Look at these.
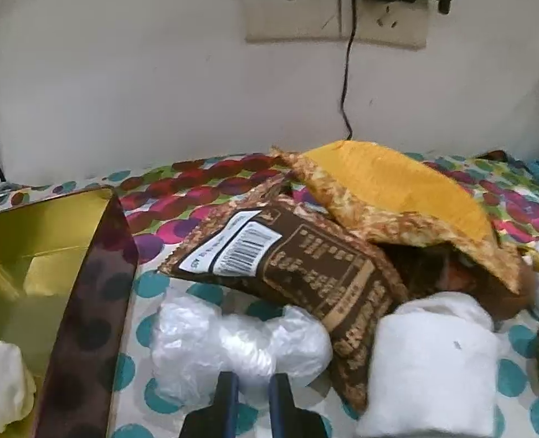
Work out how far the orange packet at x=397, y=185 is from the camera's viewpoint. 6.6 inches
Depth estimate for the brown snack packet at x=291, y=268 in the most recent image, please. 5.4 inches
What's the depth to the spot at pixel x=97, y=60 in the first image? 10.7 inches
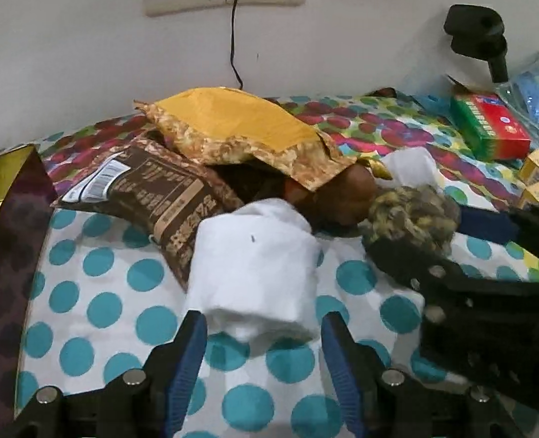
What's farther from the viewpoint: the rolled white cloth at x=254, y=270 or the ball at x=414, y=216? The ball
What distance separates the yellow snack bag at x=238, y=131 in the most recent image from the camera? 6.6 inches
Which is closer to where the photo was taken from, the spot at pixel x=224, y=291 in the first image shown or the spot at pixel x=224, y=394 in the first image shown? The spot at pixel x=224, y=394 in the first image shown
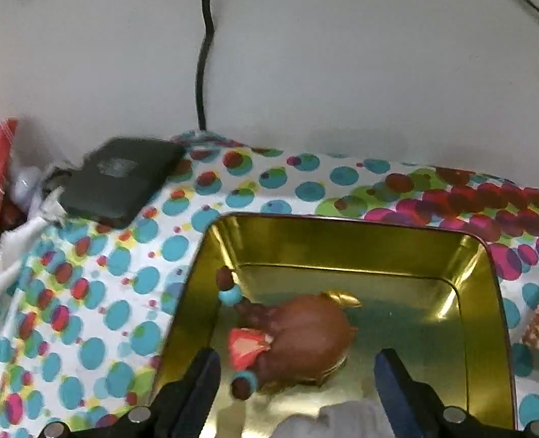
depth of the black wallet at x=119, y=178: 10.7 inches
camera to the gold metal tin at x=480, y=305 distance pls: 5.2 inches
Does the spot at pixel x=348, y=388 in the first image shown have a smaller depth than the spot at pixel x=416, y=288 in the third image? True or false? True
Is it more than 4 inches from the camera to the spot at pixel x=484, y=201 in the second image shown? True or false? True
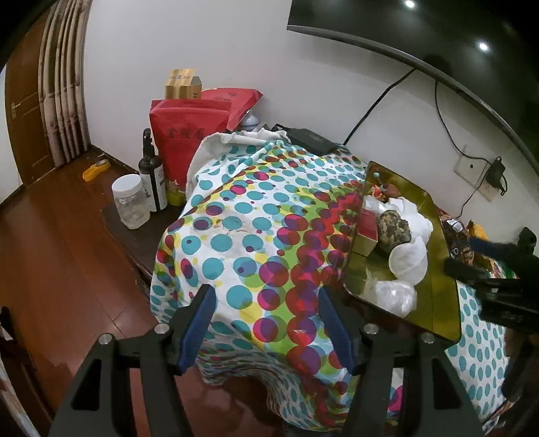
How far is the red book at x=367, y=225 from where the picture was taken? 9.3 inches
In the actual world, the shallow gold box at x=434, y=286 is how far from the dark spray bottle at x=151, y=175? 21.4 inches
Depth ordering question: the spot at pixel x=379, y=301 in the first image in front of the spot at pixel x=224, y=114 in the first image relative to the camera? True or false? True
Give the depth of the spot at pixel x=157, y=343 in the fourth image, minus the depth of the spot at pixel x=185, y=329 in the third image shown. -3.1 inches
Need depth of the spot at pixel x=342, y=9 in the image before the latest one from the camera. 7.5 inches
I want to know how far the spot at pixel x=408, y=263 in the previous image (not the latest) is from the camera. 6.8 inches
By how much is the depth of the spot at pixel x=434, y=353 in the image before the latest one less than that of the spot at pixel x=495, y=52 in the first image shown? 4.9 inches
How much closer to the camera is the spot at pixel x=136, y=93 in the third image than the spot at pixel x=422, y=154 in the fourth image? 4.2 inches
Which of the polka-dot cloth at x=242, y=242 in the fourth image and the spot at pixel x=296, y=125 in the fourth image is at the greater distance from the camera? The spot at pixel x=296, y=125 in the fourth image
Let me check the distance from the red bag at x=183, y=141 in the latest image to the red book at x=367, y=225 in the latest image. 14.6 inches
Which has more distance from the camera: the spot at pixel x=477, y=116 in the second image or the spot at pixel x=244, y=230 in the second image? The spot at pixel x=477, y=116 in the second image
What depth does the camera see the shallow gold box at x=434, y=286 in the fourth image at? 8.2 inches
